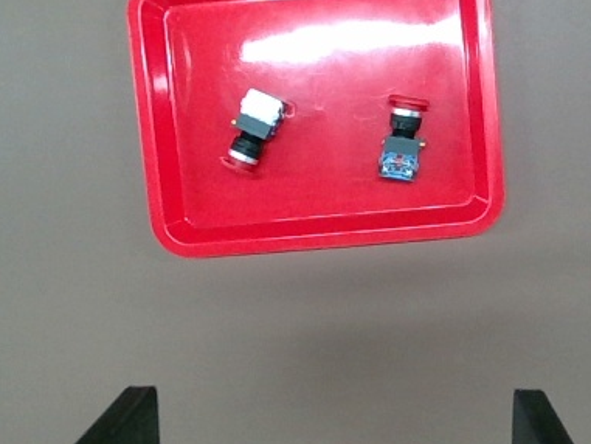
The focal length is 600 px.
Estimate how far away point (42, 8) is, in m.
0.577
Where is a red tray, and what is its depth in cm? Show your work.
Position in the image: (342, 34)
Opposite edges: (138, 117), (495, 87)
Size in pixels = √((495 - 138)² + (117 - 87)²) = 358 px
True size ≈ 33.0 cm
Depth = focal length · true size / size in pixels = 600 · 33.0 / 358 = 55.3 cm
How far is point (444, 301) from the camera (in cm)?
59.1
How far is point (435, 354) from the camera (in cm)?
59.6
